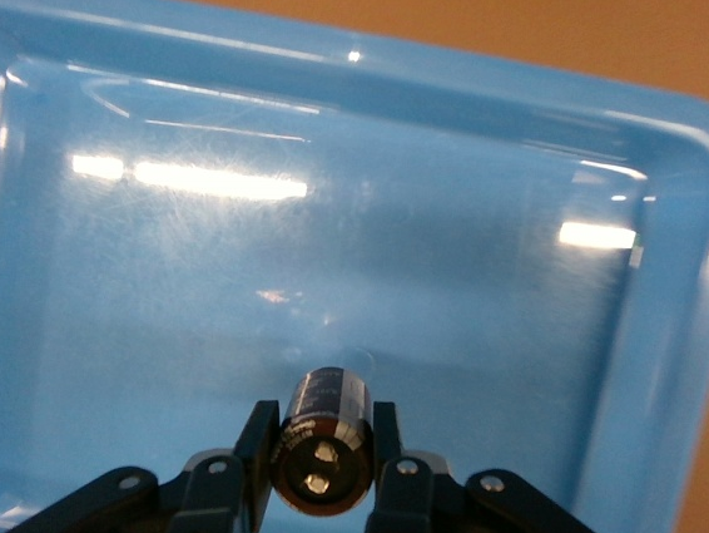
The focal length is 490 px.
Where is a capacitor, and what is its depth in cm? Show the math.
Location: (321, 459)
Opposite edges: (277, 441), (371, 441)
Size in pixels = 371 − 277 = 94 px
Real size ≈ 2.6 cm
Distance from the camera = focal length × real size / size in pixels = 490 × 2.6 / 94 = 13.6 cm
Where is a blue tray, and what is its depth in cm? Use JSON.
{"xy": [209, 205], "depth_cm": 20.9}
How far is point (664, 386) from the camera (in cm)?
19.8
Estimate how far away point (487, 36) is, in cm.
20.3
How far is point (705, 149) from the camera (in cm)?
18.4
